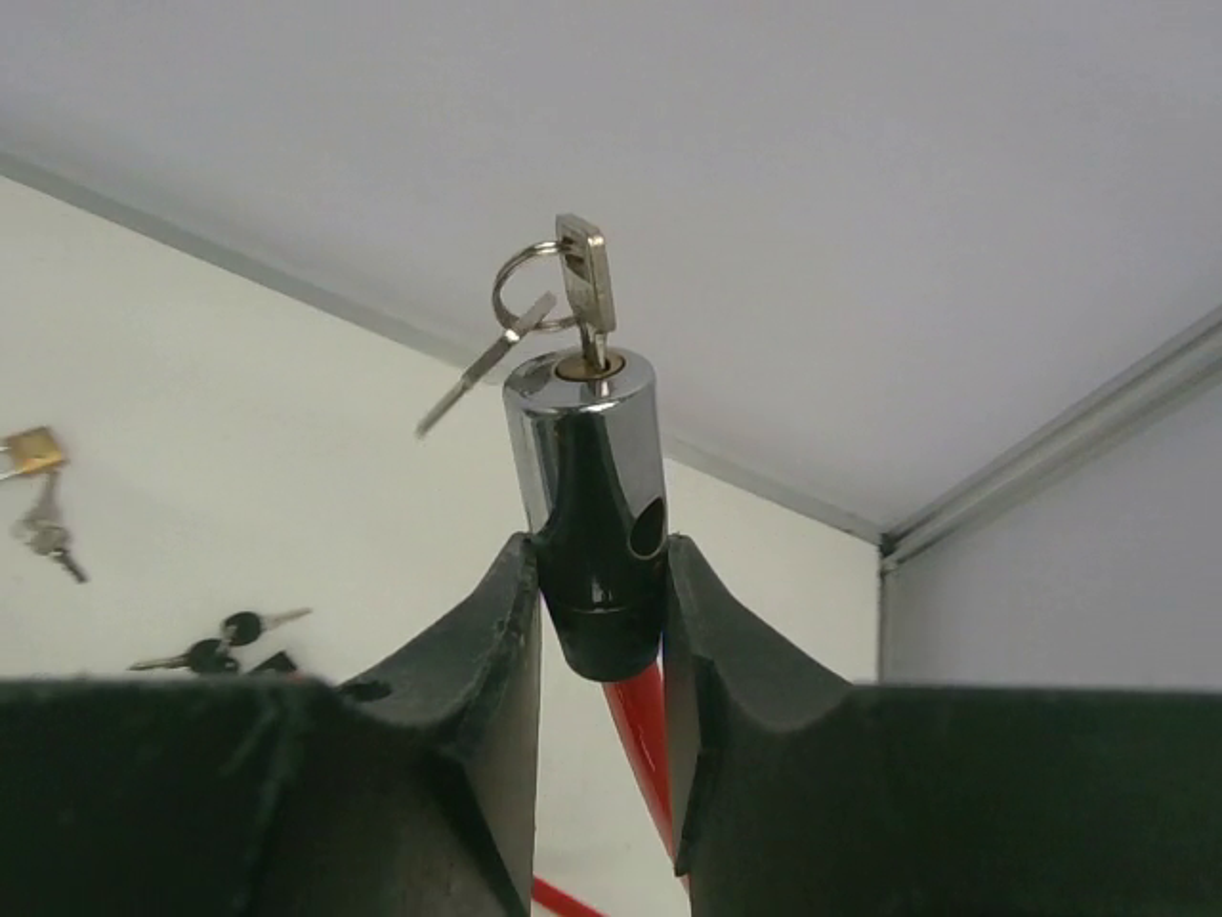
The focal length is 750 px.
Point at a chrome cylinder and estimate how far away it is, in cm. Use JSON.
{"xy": [583, 428], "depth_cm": 11.4}
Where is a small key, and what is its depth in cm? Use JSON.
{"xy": [426, 425], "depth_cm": 59.5}
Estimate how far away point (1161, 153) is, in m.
0.420
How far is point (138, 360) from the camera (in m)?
0.555
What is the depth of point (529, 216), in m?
0.551
